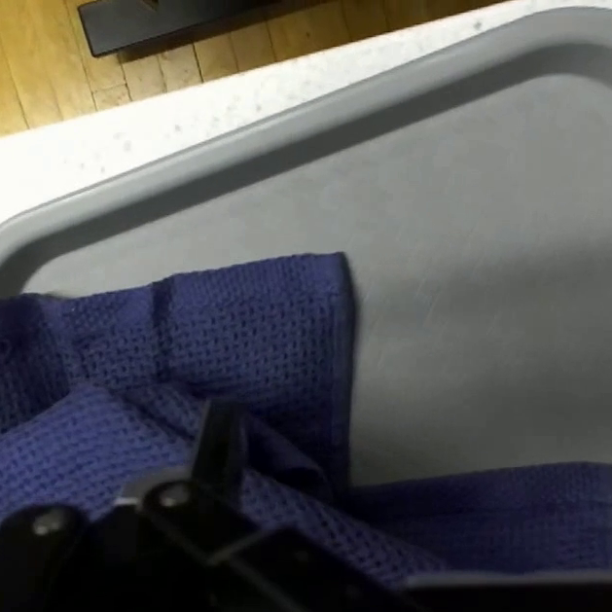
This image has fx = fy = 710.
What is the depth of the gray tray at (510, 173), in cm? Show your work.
Physical size ≈ 16.1 cm
Edge pixels: (361, 83), (381, 482)
Size in pixels = √((381 − 361)² + (482 − 83)²) = 400 px
Distance from the camera = focal length × physical size / size in pixels = 710 × 16.1 / 400 = 28.6 cm
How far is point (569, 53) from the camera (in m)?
0.250
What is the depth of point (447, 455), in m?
0.300
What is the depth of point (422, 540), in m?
0.297
